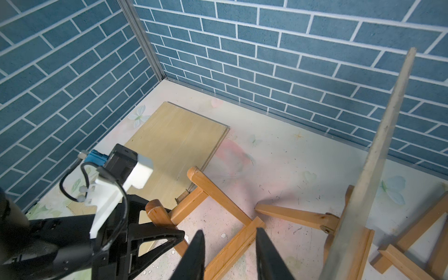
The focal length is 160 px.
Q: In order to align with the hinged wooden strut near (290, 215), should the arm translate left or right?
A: Right
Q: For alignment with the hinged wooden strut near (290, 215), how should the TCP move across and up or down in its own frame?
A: Right: 125 mm; down: 165 mm
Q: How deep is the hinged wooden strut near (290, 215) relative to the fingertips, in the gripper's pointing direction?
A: 157 mm
